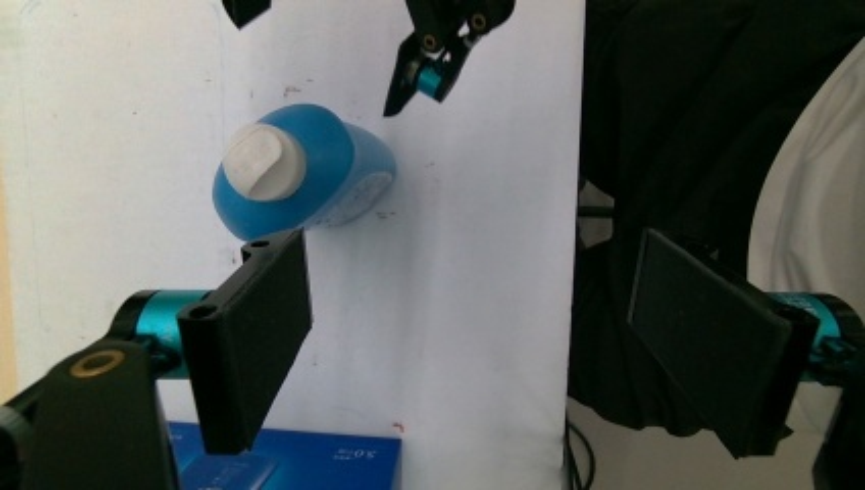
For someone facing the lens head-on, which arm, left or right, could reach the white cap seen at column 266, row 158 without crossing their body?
right
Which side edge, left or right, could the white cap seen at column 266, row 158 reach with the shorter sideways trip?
left
